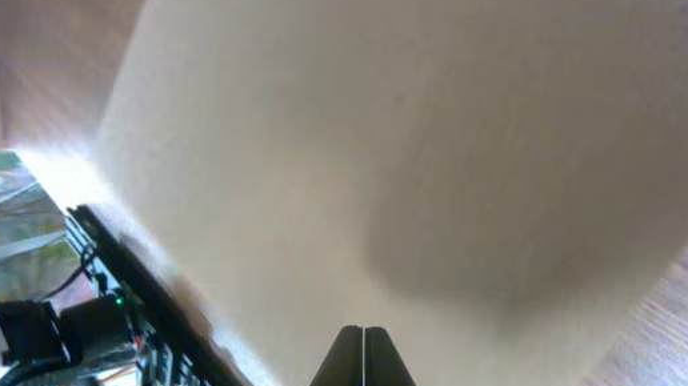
From the camera's point of view, is the spot at pixel (620, 81) or the spot at pixel (127, 305) farther away? The spot at pixel (127, 305), it's more distant.
The spot at pixel (600, 381) and the spot at pixel (39, 264): how much farther off is the second one? That's about 218.4 centimetres.
Quick check: how far is the spot at pixel (127, 305) from the spot at pixel (600, 381)? roughly 47.8 centimetres
